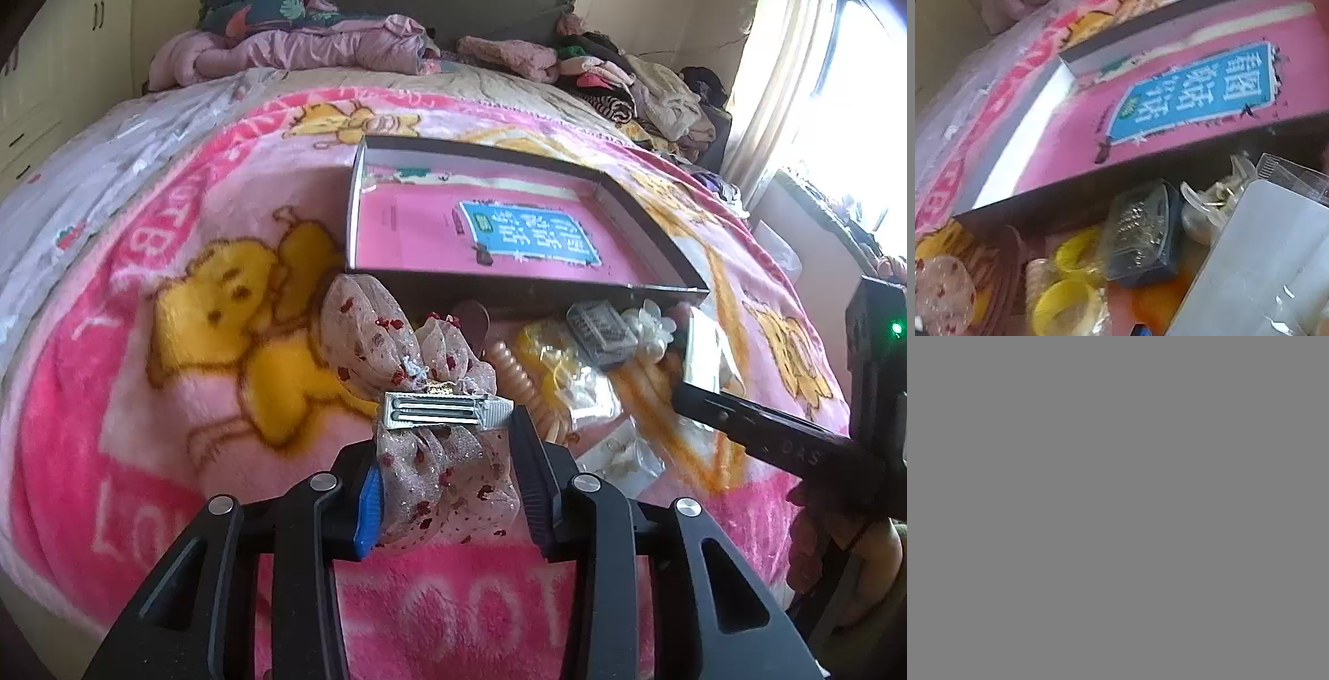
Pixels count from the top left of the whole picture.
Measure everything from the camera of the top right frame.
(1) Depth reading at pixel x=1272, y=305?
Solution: 0.093 metres
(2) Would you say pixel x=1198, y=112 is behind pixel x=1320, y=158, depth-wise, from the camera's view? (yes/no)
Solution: Yes
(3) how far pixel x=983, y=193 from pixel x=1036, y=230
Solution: 0.080 metres
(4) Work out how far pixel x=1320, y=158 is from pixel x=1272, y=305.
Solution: 0.080 metres
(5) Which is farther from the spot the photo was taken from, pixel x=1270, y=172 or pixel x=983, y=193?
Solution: Pixel x=983, y=193
